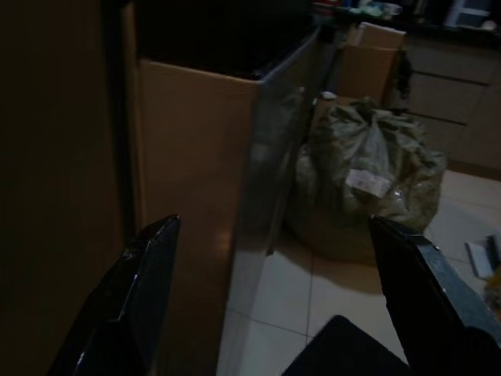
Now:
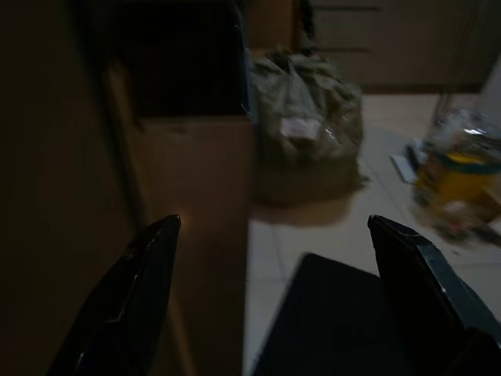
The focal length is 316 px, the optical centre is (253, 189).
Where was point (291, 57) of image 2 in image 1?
[377, 111]
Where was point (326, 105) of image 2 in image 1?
[402, 166]
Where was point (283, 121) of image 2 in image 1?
[352, 171]
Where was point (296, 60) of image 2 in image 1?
[380, 114]
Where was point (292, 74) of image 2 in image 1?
[373, 127]
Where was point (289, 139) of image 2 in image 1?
[352, 191]
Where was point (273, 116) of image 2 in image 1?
[342, 163]
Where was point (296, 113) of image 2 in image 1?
[367, 166]
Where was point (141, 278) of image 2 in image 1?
on the gripper
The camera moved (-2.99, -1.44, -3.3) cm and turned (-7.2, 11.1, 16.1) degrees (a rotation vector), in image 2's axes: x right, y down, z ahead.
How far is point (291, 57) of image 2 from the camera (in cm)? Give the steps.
Same point in image 1: (377, 111)
Lens distortion: small
Corrected for the turn = (377, 111) rotated by (7.2, -11.1, -16.1) degrees = (284, 49)
Shift in y = 49 - 57 = -8 px, too small to triangulate
Depth: about 120.0 cm
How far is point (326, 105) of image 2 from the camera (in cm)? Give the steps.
Same point in image 1: (402, 166)
Lens distortion: small
Corrected for the turn = (402, 166) rotated by (7.2, -11.1, -16.1) degrees = (319, 98)
Shift in x = 319 - 326 = -7 px, too small to triangulate
Depth: about 111.4 cm
